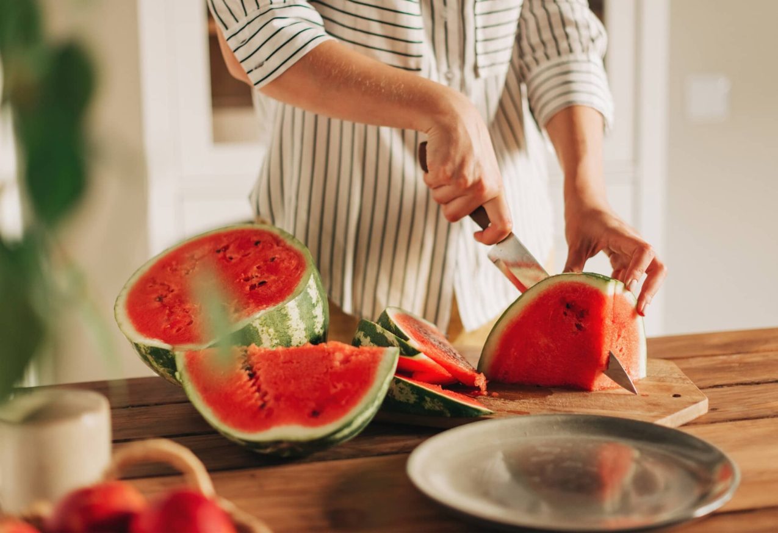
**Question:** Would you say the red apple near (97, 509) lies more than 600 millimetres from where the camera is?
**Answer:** Yep

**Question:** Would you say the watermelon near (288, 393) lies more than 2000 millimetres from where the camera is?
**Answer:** Nope

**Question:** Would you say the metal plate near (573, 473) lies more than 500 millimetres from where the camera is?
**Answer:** Yep

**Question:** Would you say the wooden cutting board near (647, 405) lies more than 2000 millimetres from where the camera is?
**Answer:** Nope

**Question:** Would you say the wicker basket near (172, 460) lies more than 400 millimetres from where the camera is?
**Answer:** Yep

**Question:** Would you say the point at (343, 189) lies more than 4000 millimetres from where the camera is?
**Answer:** Nope

